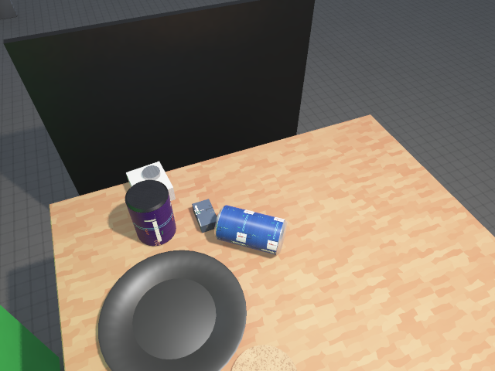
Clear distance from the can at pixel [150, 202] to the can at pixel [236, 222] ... 8.0 cm
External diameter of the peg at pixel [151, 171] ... 3.6 cm
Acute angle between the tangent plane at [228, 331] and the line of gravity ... 78 deg
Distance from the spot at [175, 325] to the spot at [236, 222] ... 19.5 cm
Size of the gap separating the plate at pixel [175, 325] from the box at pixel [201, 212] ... 5.0 cm
